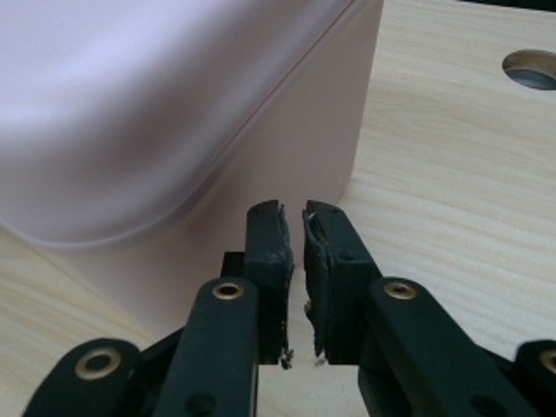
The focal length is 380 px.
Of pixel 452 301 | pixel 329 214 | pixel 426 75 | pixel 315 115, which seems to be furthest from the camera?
pixel 426 75

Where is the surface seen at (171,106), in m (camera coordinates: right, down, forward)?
(-0.025, -0.024, 0.088)

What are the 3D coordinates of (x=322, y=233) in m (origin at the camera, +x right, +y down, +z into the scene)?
(0.011, 0.006, 0.092)

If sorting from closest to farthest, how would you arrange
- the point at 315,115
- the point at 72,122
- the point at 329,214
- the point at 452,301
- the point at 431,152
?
the point at 72,122 < the point at 329,214 < the point at 315,115 < the point at 452,301 < the point at 431,152

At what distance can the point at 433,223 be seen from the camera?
21.6cm

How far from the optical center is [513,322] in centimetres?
18.2

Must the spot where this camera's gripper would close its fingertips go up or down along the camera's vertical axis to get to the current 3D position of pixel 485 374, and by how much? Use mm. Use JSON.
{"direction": "down", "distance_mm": 17}

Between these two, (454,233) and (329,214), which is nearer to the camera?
(329,214)

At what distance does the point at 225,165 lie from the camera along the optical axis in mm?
86

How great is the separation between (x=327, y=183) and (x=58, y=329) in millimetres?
159

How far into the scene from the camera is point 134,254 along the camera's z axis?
0.293ft

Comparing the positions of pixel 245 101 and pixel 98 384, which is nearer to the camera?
pixel 98 384

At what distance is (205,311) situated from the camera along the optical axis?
2.63 inches

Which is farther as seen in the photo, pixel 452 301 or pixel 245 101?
pixel 452 301

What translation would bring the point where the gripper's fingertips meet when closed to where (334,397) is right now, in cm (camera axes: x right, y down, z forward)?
(2.1, 7.7, 5.5)

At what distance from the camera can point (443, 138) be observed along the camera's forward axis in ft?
0.831

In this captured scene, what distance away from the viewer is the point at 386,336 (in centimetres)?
6.5

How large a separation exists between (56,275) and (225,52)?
0.618ft

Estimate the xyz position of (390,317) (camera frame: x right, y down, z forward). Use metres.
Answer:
(0.019, 0.019, 0.067)

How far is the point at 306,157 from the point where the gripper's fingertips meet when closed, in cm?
5.5

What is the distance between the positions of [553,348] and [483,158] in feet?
0.671

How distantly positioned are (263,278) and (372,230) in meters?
0.147

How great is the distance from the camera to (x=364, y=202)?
22.7cm

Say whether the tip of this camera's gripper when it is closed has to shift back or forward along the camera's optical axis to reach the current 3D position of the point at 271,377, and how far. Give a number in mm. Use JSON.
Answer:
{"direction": "forward", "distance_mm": 60}

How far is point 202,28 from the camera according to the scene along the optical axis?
0.242ft

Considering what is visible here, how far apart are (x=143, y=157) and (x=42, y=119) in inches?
0.89

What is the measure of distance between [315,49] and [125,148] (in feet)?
0.175
